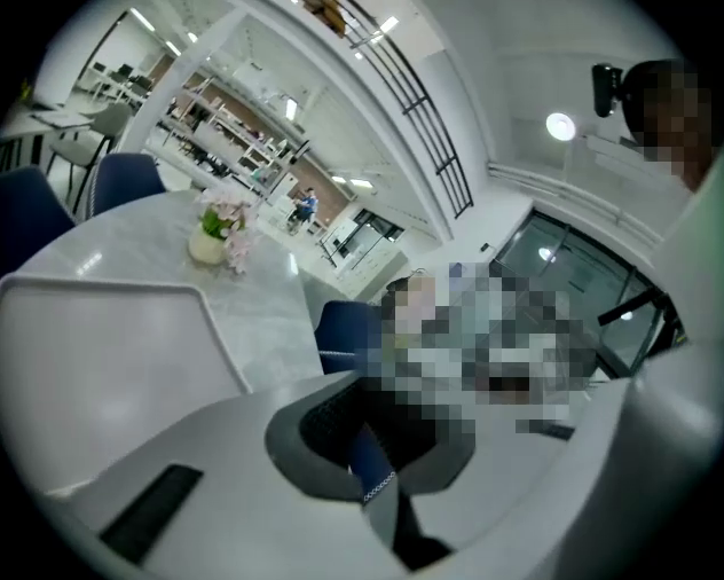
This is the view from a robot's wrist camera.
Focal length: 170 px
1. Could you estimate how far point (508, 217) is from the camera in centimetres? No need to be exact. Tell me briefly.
About 285 centimeters.
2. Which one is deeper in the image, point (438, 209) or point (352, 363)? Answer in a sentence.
Point (438, 209) is the farther one.
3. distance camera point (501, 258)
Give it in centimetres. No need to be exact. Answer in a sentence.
Point (501, 258) sits about 292 centimeters away.
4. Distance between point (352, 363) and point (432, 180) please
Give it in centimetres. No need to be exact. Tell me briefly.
Roughly 324 centimeters.
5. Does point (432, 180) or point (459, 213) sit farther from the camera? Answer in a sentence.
It's point (459, 213).
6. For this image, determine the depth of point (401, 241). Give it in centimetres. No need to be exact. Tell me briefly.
Around 455 centimeters.
